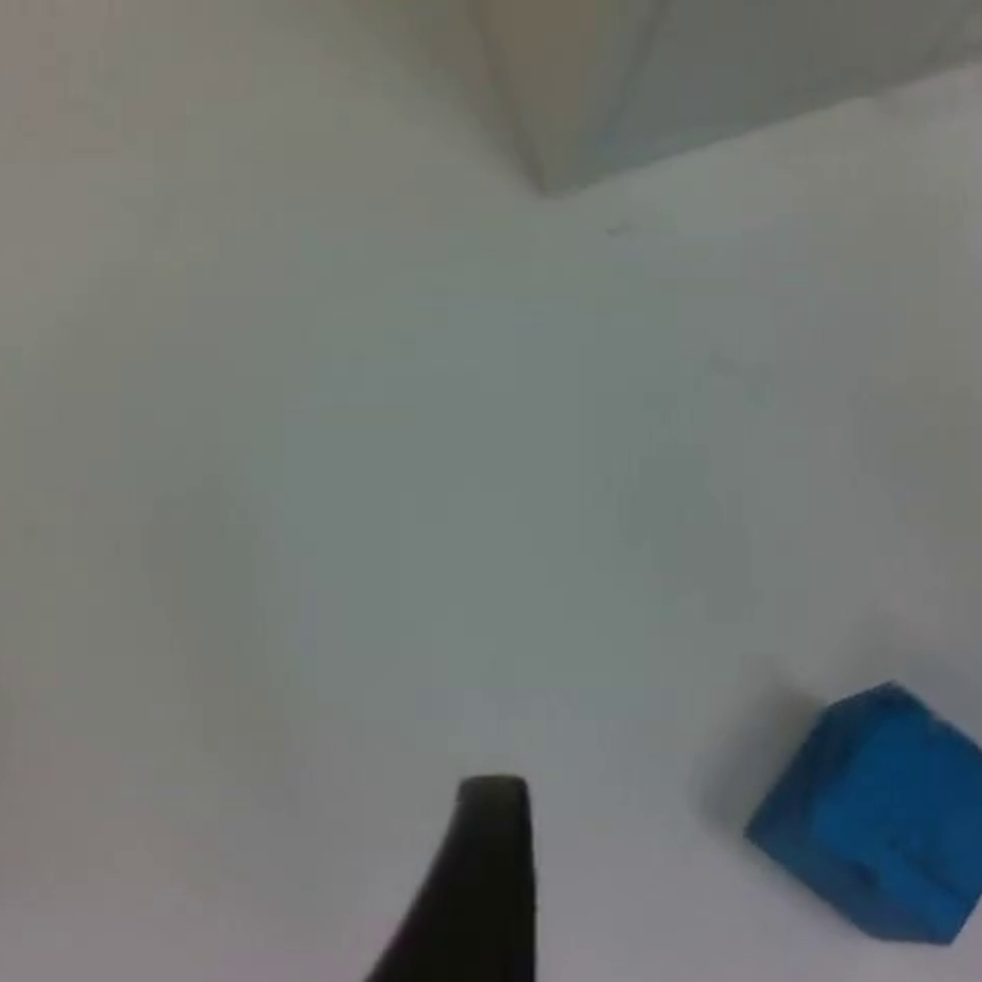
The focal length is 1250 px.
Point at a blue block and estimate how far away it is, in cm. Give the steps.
Position in the image: (890, 813)
Endpoints: (829, 901), (960, 734)
Apparent span = sqrt((960 - 829)^2 + (901 - 734)^2) = 212 px
True span: about 5.8 cm
Distance from the camera = focal length * true span / apparent span = 1250 * 5.8 / 212 = 34.2 cm
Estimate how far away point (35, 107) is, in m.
0.43
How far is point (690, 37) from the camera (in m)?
0.37
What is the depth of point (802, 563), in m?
0.40
